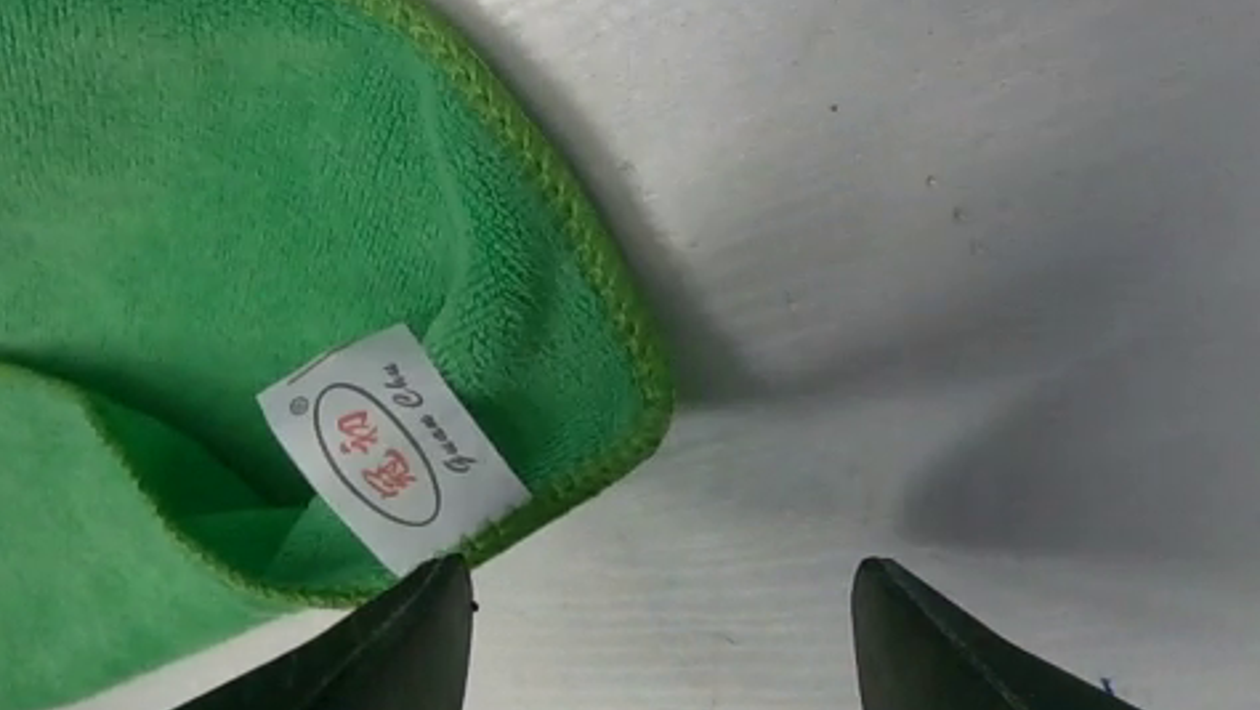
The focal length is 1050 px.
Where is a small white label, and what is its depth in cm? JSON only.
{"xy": [378, 434], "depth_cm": 14.8}
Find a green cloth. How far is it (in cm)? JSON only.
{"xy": [136, 160], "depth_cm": 16.6}
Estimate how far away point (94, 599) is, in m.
0.242
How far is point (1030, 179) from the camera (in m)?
0.121
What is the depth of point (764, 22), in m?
0.123
